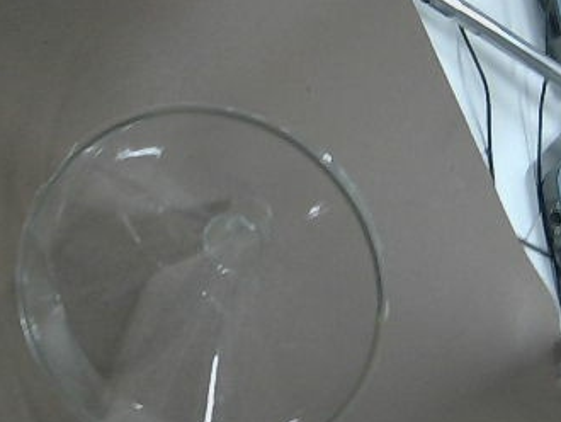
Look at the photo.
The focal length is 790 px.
(1) Compared with the point at (16, 51), is the point at (403, 34) closer to the camera?
Solution: No.
(2) Compared with the point at (500, 138), is the point at (425, 322) closer to the camera?
Solution: Yes.
(3) Compared with the point at (36, 131), is the point at (284, 342) closer to the camera?
Solution: No.
(4) Depth estimate for the point at (493, 67), please. Measure in mm.
Solution: Roughly 741 millimetres.
(5) Between the point at (425, 322) and the point at (403, 34), how far is it in mm?
Solution: Roughly 155 millimetres.
(6) What distance is there between the point at (500, 138) and the point at (284, 342) in mm?
Solution: Roughly 453 millimetres.
